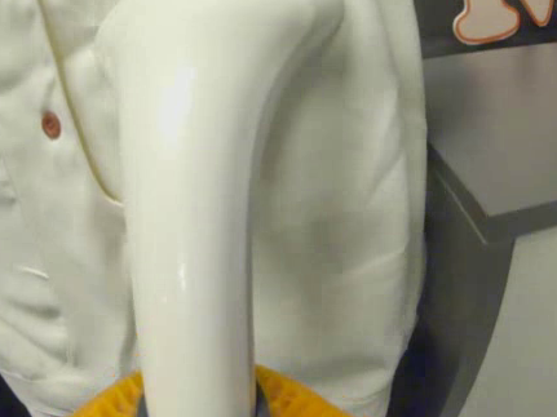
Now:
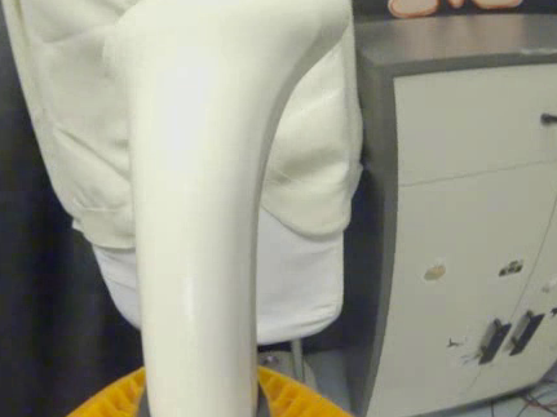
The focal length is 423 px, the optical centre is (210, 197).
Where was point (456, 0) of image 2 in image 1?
[542, 16]
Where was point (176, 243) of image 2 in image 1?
moved
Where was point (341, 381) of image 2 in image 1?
out of view
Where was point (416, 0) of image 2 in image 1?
[491, 18]
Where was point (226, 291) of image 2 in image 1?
moved
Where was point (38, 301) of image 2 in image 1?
out of view
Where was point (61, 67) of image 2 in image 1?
out of view
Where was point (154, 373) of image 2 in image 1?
on the gripper
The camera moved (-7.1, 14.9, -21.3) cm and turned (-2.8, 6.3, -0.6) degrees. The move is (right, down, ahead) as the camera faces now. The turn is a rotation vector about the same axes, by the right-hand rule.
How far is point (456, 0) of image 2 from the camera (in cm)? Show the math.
Match in image 1: (542, 16)
Lens distortion: too large to triangulate
Estimated depth ≈ 66.8 cm
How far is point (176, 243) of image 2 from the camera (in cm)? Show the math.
Match in image 1: it moved, so can't triangulate
Estimated depth ≈ 11.3 cm
